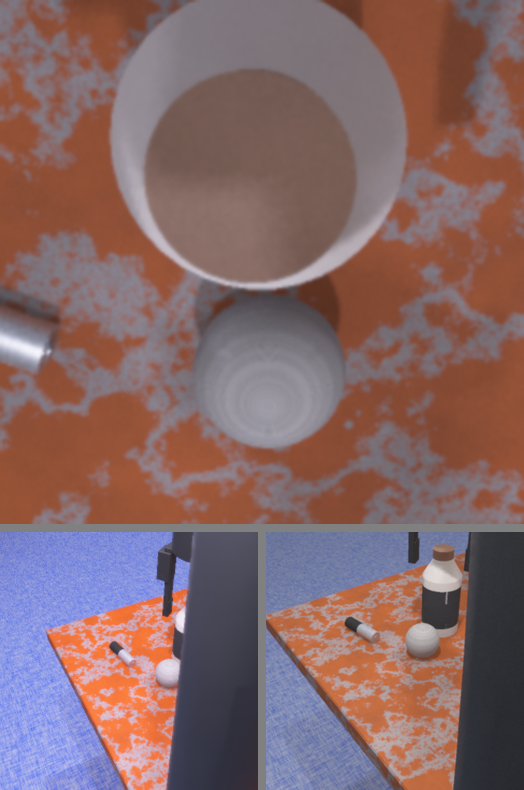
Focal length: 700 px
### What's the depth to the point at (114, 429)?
25.8 cm

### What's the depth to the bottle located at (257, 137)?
9.8 cm

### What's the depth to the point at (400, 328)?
24.4 cm

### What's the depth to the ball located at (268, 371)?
19.9 cm

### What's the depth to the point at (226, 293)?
24.3 cm

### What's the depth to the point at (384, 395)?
25.2 cm

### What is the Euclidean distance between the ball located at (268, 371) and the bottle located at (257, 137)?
11.2 cm

